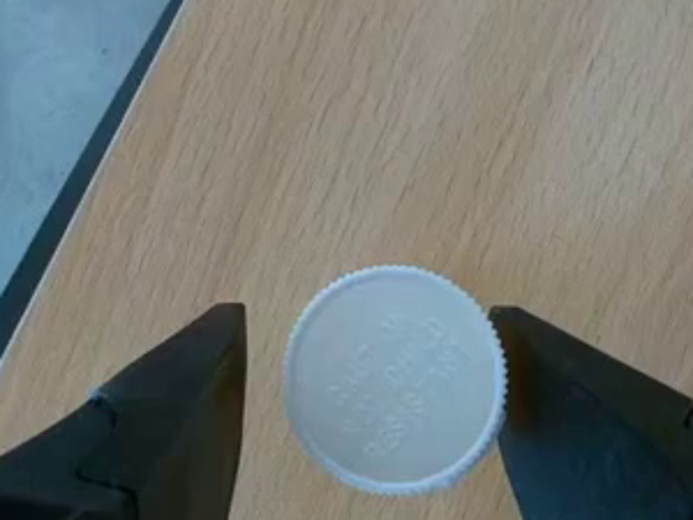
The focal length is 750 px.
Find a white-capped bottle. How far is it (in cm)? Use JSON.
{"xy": [393, 377], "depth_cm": 8.1}
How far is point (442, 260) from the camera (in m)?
0.149
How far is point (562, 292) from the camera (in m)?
0.145
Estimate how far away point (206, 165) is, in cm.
15.8
